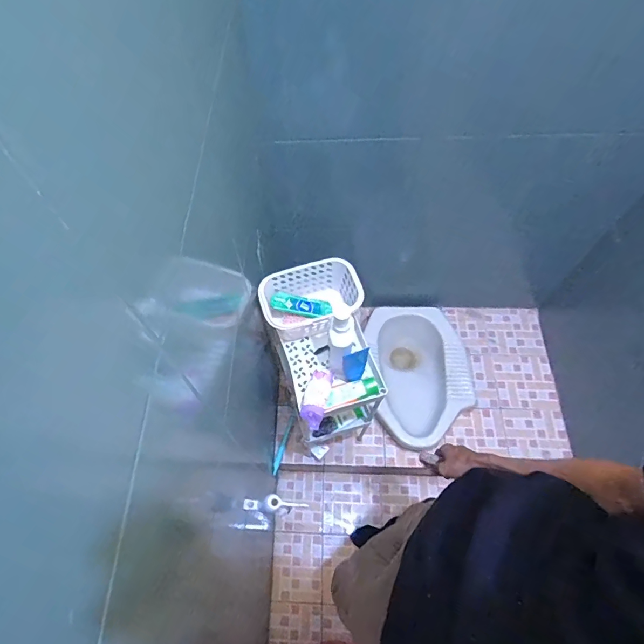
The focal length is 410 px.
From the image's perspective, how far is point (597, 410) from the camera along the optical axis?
147.4cm

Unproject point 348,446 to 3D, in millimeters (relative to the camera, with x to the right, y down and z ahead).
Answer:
(88, 428, 1388)

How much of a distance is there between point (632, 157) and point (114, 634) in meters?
1.798

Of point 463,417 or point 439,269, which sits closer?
point 463,417

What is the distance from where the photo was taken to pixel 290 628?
1.278m

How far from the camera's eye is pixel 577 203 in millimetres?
1256

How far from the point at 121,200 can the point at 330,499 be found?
1.164m

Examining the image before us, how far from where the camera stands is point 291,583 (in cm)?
132.0

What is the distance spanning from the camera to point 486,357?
1.543m

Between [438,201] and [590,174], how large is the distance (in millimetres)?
385

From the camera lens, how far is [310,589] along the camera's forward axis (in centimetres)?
131.2

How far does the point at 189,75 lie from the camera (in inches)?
36.25

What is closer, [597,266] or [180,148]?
[180,148]

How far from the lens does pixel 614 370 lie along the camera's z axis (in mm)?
1528

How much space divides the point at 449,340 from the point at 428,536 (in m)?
1.085

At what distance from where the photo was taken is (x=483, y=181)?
1.230 metres

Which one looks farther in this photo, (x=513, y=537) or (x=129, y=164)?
(x=129, y=164)

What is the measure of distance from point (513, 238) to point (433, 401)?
628 mm

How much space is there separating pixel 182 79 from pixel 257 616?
5.021 ft

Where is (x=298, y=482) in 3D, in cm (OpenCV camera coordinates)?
(-8.8, 58.4, 145.2)

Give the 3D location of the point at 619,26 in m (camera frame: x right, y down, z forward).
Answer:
(0.546, -0.543, 0.819)

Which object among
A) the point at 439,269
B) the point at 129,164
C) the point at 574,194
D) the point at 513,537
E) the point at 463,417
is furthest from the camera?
the point at 439,269

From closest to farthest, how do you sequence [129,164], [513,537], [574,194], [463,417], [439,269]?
1. [513,537]
2. [129,164]
3. [574,194]
4. [463,417]
5. [439,269]
